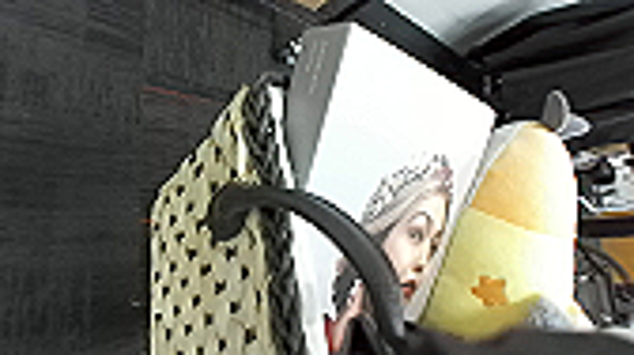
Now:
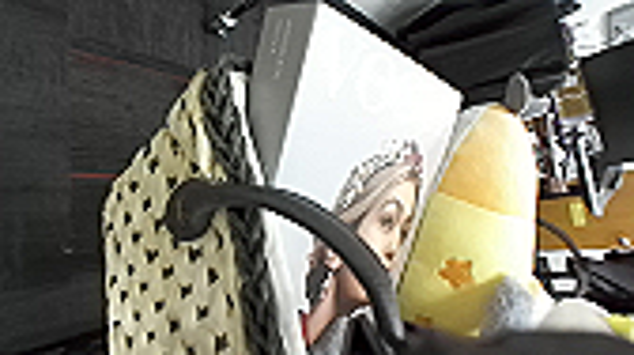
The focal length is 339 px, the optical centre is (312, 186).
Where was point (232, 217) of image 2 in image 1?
moved
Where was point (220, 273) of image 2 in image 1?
moved
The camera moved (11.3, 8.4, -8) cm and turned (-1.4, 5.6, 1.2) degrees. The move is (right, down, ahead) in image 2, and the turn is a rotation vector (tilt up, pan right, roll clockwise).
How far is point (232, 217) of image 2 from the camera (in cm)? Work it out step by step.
Match in image 1: it moved, so can't triangulate
Depth by eye ≈ 13.7 cm
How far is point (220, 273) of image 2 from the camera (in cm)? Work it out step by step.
Match in image 1: it moved, so can't triangulate
Depth by eye ≈ 13.8 cm
